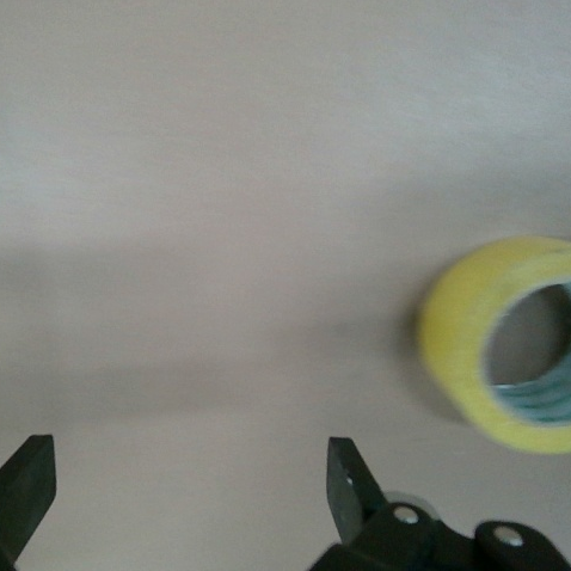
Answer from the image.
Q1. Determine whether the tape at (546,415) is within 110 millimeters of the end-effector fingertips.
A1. no

